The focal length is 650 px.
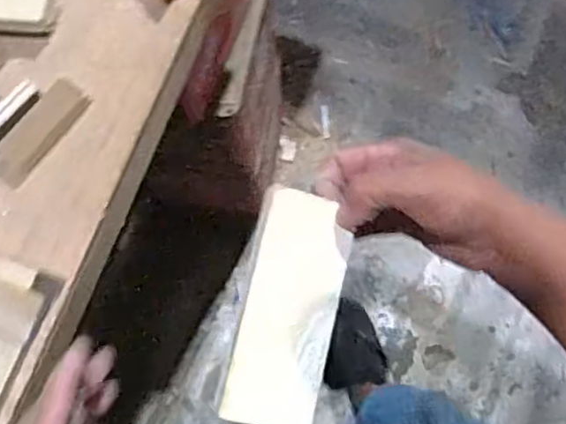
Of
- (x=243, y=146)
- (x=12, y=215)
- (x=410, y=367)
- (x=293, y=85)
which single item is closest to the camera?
(x=12, y=215)

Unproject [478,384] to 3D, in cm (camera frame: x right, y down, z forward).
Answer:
(35.9, 31.8, 120.7)

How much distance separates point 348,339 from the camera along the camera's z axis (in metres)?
1.22

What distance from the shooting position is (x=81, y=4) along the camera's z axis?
1.787ft

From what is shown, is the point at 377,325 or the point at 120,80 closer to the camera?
the point at 120,80

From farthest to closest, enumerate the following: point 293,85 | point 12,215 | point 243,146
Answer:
point 293,85 > point 243,146 > point 12,215

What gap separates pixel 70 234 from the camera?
48.7 centimetres

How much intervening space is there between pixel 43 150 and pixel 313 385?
0.29 metres

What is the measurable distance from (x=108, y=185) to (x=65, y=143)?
0.05 m

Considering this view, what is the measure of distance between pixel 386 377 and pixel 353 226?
34.74 inches

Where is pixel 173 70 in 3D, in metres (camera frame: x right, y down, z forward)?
(-0.092, -0.119, 0.539)

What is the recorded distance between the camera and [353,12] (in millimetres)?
1426

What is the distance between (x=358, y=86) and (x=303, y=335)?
3.608 feet

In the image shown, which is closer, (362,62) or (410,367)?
(410,367)

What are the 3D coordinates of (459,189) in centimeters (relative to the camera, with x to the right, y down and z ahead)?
(9.4, -1.2, 34.9)

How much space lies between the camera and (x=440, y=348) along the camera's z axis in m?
1.23

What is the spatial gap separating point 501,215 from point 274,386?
15.3cm

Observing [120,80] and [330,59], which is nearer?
[120,80]

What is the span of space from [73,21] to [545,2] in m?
1.21

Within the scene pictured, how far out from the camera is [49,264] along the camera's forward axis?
1.566ft

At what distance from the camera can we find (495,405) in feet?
3.93

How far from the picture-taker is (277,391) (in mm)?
355

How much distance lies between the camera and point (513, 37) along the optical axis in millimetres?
1406
